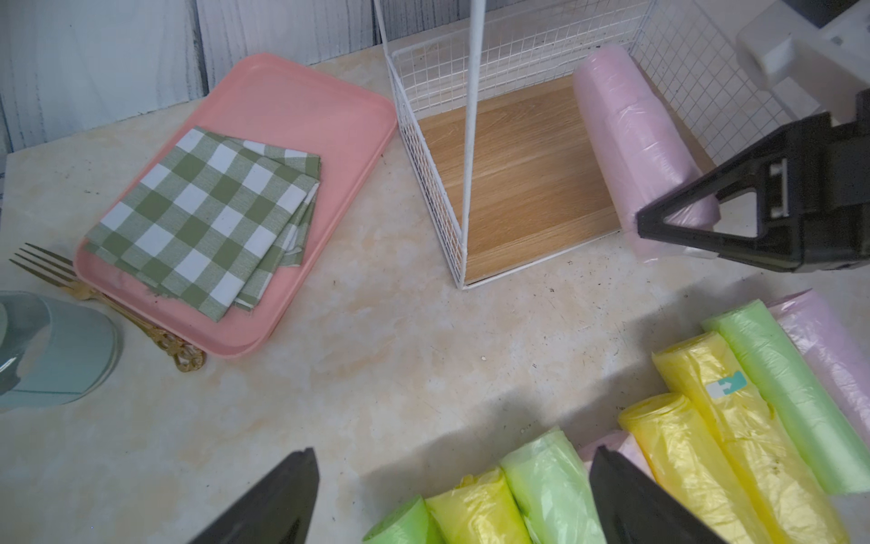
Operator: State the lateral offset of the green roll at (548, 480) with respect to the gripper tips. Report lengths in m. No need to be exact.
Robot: It's 0.07 m right.
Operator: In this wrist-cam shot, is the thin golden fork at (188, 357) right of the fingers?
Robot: No
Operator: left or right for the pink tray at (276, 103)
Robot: The answer is left.
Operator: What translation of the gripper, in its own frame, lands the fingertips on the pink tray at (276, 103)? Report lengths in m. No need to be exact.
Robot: It's 0.20 m left, 0.11 m up and 0.35 m forward.
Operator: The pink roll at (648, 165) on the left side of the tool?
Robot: No
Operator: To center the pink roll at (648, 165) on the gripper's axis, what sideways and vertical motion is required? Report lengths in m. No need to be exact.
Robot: Aligning the claw with the pink roll at (648, 165) in the end effector's frame takes 0.14 m right and 0.06 m up.
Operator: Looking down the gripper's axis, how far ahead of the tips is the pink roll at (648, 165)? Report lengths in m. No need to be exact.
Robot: 0.16 m along the approach axis.
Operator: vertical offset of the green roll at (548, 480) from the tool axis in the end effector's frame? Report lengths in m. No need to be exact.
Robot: The gripper should go 0.10 m down.
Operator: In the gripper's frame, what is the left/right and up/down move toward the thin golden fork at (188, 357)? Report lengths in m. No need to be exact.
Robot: Shift 0.23 m left and 0.08 m down.
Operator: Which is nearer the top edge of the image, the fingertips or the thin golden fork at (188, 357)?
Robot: The thin golden fork at (188, 357) is closer to the top edge than the fingertips.
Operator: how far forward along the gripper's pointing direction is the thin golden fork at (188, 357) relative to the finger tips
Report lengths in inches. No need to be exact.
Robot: Looks like 6 in.
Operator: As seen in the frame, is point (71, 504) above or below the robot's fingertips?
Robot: In the frame, point (71, 504) is below the robot's fingertips.
